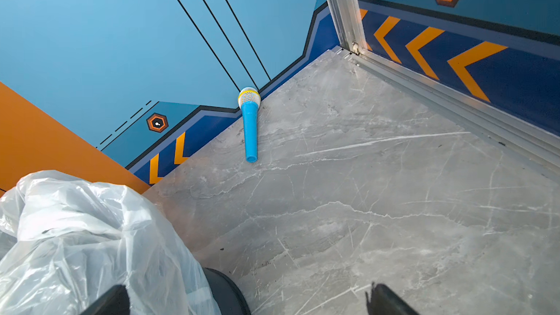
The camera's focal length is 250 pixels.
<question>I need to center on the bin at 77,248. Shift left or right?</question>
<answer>Left.</answer>
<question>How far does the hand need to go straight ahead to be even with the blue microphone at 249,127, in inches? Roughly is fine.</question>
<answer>16 in.</answer>
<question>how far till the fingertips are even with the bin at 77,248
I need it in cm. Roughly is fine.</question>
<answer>4 cm.</answer>
